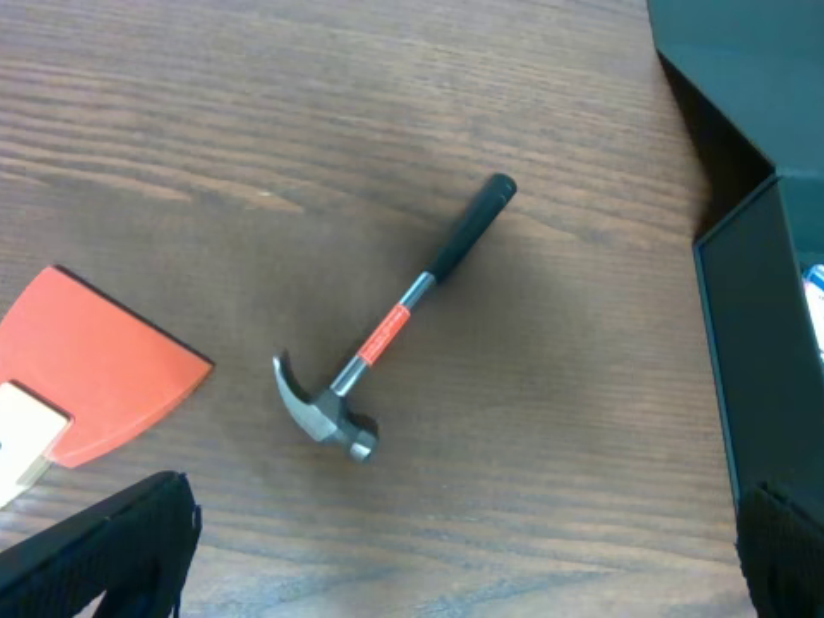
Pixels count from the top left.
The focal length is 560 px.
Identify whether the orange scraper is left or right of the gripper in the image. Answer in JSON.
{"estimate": "left"}

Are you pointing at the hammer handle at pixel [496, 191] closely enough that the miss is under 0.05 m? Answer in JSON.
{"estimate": true}

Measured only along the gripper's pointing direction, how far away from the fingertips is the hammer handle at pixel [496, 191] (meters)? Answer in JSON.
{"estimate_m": 0.258}

